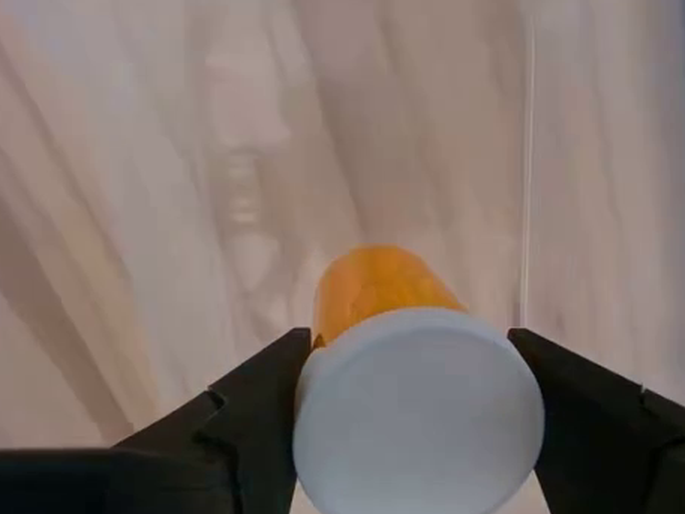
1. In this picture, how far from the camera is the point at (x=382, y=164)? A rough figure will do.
18 centimeters
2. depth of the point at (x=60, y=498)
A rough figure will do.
4 centimeters
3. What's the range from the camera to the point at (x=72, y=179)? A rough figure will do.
18 centimeters
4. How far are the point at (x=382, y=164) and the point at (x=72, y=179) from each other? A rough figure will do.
11 centimeters
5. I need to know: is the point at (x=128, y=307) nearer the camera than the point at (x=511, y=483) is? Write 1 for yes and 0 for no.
0
